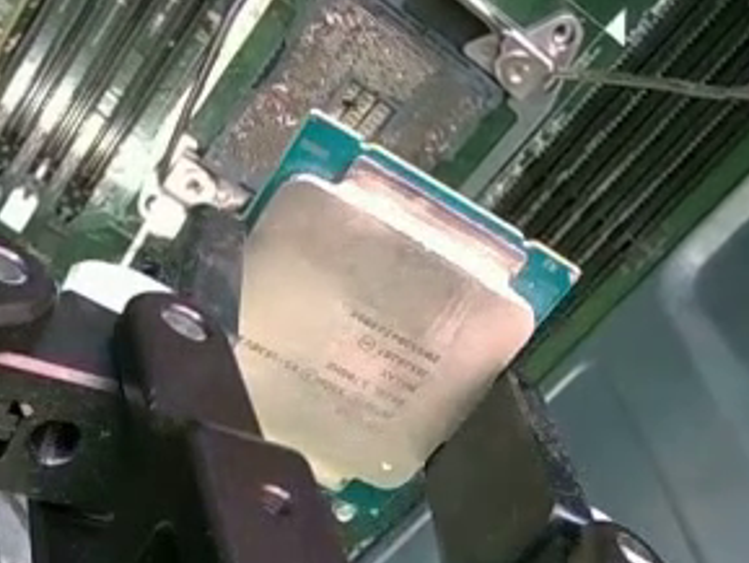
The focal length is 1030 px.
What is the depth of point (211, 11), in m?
0.241
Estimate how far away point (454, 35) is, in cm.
24.2
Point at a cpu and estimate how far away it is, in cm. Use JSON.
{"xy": [390, 317], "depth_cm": 14.5}
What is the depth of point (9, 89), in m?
0.250
